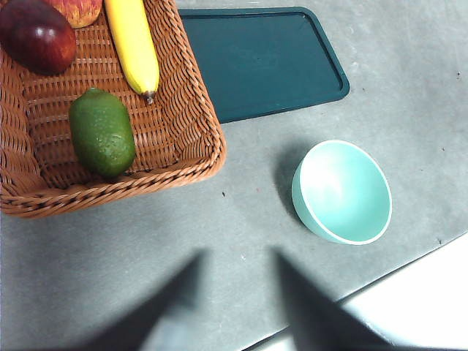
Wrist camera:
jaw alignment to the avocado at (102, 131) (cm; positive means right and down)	(-11.7, -0.7)
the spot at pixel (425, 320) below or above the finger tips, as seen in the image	below
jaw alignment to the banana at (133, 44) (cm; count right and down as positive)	(-11.0, -7.8)
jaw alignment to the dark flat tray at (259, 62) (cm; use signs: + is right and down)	(2.6, -5.7)
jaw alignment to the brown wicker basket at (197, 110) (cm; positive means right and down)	(-4.3, -1.7)
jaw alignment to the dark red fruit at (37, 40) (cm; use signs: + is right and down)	(-17.6, -8.0)
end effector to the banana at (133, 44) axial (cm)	26.2
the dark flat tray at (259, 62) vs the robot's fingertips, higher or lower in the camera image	higher
